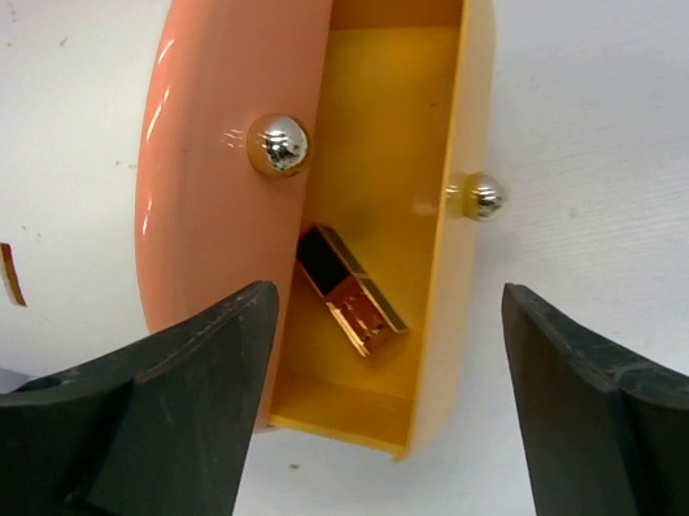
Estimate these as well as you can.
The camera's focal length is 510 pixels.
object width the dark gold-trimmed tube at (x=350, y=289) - 2.6cm
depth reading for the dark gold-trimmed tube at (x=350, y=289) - 26.1cm
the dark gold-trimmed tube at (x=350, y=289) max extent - 6.8cm
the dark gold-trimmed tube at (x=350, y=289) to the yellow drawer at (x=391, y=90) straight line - 11.7cm
